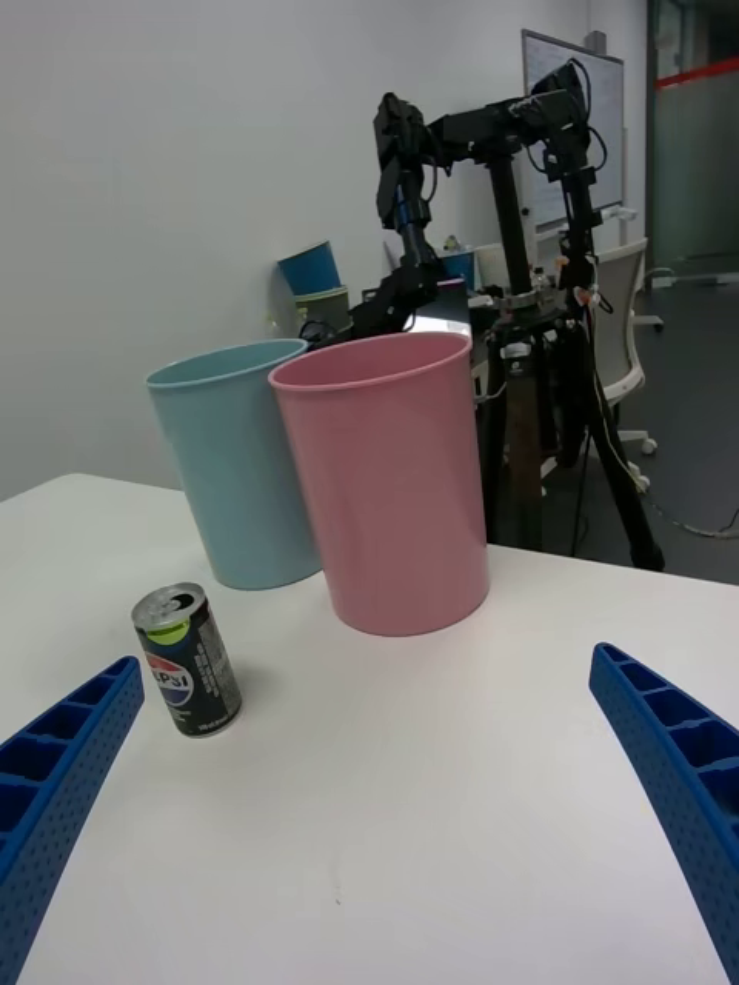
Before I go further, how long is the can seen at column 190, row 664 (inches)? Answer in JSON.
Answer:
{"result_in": 4.5}
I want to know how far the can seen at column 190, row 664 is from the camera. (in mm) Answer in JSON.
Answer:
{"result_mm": 417}
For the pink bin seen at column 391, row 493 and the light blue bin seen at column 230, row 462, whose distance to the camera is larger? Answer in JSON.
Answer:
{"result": "light blue bin"}
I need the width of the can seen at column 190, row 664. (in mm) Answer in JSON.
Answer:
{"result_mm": 52}
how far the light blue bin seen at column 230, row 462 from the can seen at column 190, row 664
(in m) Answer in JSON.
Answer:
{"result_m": 0.203}
